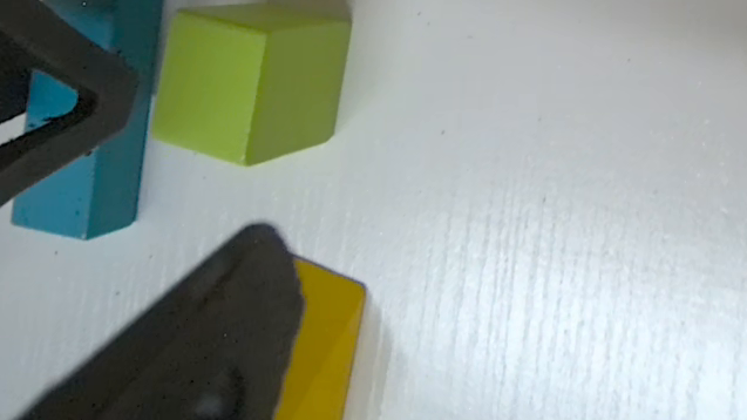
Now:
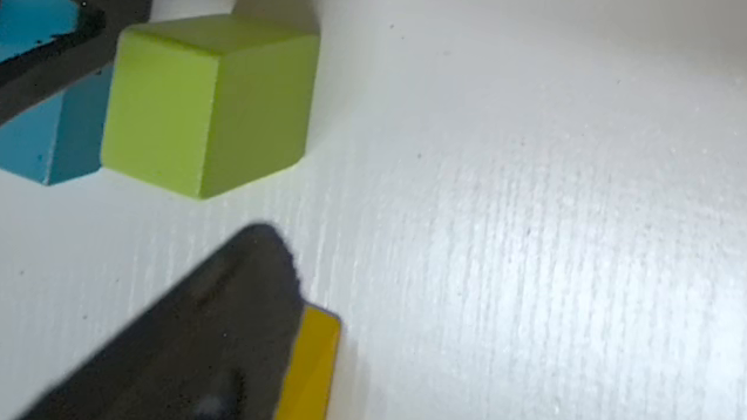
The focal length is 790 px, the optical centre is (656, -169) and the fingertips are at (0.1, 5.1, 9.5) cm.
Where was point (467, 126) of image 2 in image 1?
[487, 103]
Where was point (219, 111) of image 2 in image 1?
[264, 85]
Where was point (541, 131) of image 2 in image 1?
[555, 107]
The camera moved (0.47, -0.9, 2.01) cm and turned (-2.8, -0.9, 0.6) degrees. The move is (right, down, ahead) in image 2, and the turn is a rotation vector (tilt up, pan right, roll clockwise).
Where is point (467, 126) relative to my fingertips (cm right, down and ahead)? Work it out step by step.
Match in image 1: (487, 103)
Lens distortion: small
Without the rotation = (487, 103) rotated by (2.8, 0.9, -0.6) degrees = (505, 61)
Disparity in y = 61 − 126 = -65 px
Pixels from centre = 61 − (-169) = 230 px
Depth = (focal length × move down − pixels from centre × move ahead) ÷ disparity = (790 × (-0.9) − 230 × 2.01) ÷ (-65) = (-711 − 462.3) ÷ (-65) = -1173.3 ÷ (-65) = 18.1 cm
Right of the camera ≈ -4.3 cm
Down from the camera ≈ 6.3 cm
From the fingertips = (right, down, depth) − fingertips = (-4.3, 6.3, 18.1) − (0.1, 5.1, 9.5) = (-4.4, 1.2, 8.6) cm
Between the fingers? no
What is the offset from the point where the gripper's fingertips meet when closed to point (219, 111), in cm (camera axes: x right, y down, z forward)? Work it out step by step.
Match in image 1: (264, 85)
Lens distortion: small
Without the rotation = (264, 85) rotated by (2.8, 0.9, -0.6) degrees = (287, 45)
Disparity in x = 287 − 219 = 68 px
Pixels from centre = 287 − 656 = -369 px
Depth = (focal length × move right − pixels from centre × move ahead) ÷ disparity = (790 × 0.47 − (-369) × 2.01) ÷ 68 = (371.3 − (-741.69)) ÷ 68 = 1112.99 ÷ 68 = 16.4 cm
Right of the camera ≈ -9.2 cm
Down from the camera ≈ 5.4 cm
From the fingertips = (right, down, depth) − fingertips = (-9.2, 5.4, 16.4) − (0.1, 5.1, 9.5) = (-9.3, 0.3, 6.9) cm
Between the fingers? no
